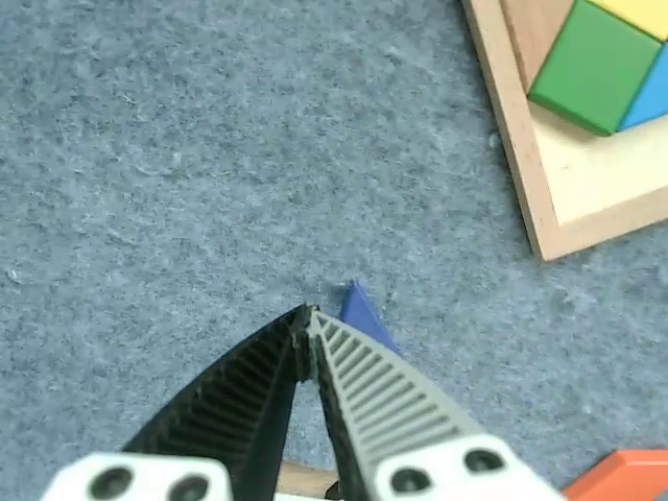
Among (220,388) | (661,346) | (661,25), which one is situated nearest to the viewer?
(220,388)

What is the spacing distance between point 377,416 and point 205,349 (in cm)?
12.2

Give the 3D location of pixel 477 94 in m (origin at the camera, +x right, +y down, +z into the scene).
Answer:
(0.054, -0.059, 0.176)

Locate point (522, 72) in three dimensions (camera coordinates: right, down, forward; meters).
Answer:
(0.066, -0.063, 0.166)

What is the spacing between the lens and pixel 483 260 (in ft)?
0.62

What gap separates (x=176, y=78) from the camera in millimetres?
173

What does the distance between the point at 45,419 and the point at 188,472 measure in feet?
0.54

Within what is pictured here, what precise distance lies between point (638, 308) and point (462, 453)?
16.0 centimetres

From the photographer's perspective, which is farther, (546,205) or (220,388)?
(546,205)

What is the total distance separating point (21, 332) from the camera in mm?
191

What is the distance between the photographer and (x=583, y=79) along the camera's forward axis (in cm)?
16.6

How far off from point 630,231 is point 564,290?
35 mm

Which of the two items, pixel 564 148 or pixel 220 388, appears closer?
pixel 220 388

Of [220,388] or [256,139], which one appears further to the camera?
[256,139]

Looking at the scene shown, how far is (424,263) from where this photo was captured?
18.9 centimetres

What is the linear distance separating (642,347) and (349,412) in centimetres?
16.7

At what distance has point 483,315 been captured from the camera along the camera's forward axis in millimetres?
194

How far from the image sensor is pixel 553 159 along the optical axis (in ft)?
0.59

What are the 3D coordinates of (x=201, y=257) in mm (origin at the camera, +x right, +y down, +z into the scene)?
(-52, 2, 186)

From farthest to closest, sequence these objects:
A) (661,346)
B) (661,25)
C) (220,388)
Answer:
(661,346), (661,25), (220,388)

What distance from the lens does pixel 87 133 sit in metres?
0.18

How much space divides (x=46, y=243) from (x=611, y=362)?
23.4cm

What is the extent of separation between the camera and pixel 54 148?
0.18 m
